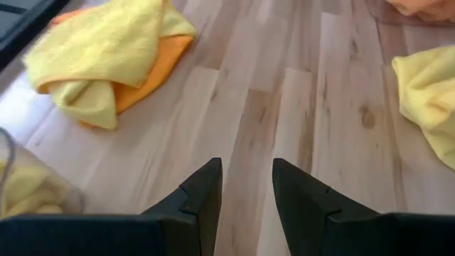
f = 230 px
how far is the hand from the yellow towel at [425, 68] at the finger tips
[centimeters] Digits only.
29.7
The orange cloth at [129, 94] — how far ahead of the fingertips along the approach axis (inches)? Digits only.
6.9
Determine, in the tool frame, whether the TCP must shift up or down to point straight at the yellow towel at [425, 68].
up
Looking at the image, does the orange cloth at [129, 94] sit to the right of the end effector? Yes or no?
no
